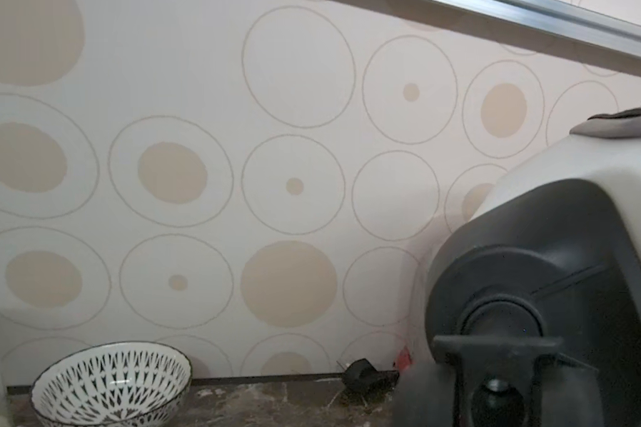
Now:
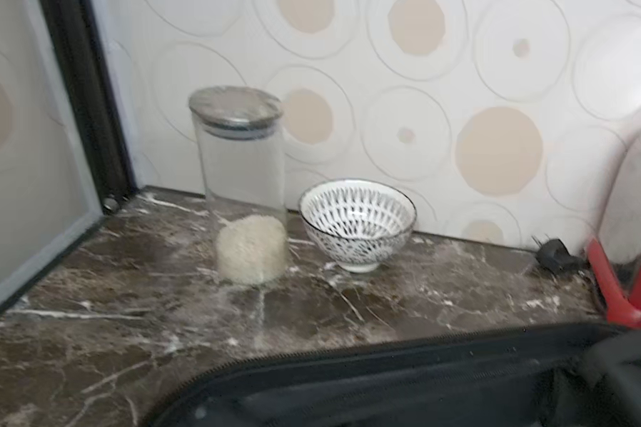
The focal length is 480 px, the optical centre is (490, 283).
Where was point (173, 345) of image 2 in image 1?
out of view
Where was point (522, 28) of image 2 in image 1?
[292, 168]
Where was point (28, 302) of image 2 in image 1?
out of view
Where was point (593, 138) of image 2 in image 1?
[384, 258]
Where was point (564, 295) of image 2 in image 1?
[376, 419]
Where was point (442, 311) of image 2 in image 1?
out of view
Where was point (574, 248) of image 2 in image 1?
[383, 363]
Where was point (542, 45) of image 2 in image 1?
[315, 182]
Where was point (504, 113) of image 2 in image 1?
[288, 247]
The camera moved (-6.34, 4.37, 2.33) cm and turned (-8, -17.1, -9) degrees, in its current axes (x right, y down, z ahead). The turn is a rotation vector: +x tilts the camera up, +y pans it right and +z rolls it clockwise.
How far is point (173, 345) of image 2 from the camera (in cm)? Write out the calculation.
In image 1: out of view, so can't triangulate
Depth ≈ 38.6 cm
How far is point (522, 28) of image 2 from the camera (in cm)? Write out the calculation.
In image 1: (292, 168)
Lens distortion: small, but non-square pixels can throw off triangulation
Depth ≈ 50.4 cm
